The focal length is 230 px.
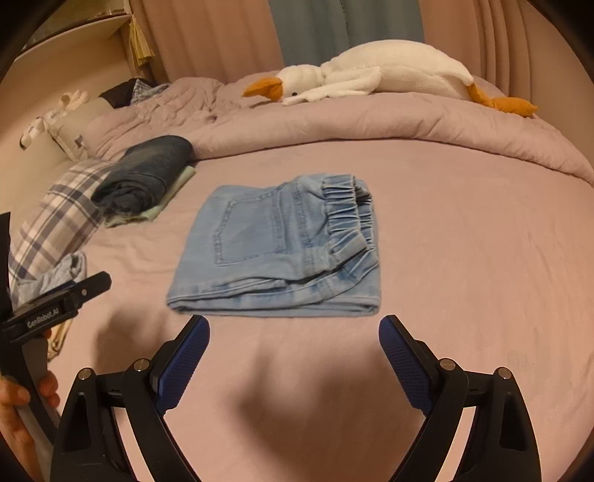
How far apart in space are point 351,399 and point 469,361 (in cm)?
10.2

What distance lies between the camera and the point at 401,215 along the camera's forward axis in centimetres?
24.7

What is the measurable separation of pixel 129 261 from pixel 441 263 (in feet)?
1.45

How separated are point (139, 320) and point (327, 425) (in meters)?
0.24

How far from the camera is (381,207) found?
26.4 centimetres

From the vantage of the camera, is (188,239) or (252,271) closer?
(252,271)

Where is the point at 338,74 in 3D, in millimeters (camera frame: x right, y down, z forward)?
(108, -477, 457)

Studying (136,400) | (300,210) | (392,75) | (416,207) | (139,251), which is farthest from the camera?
(392,75)

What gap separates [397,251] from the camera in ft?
0.71

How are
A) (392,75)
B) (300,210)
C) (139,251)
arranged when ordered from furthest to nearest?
(392,75) > (139,251) > (300,210)

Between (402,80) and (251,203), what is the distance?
1.617 ft

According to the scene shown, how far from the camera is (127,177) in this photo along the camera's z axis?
1.085 ft

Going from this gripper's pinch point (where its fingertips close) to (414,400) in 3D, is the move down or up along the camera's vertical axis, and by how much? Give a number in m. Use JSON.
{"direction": "down", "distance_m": 0.019}

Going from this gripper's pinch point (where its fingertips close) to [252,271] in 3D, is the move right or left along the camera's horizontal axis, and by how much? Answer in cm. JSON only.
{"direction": "left", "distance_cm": 4.1}

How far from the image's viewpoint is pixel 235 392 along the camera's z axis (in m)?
0.16

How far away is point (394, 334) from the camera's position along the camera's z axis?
9.1cm

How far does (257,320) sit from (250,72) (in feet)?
3.82

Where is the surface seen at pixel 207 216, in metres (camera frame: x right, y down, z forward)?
(-0.118, -0.050, 0.279)

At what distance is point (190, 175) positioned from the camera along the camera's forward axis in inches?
17.59

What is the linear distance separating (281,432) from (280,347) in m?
0.07

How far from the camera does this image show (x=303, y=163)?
0.37 meters

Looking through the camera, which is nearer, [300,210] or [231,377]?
[231,377]

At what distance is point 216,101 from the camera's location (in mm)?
735

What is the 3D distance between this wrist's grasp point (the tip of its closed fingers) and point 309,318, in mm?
67

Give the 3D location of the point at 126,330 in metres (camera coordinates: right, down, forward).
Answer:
(-0.217, 0.097, 0.217)

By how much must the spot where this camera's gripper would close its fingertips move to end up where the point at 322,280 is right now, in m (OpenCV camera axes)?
(0.019, -0.015, 0.062)

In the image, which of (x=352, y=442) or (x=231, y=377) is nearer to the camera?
(x=352, y=442)
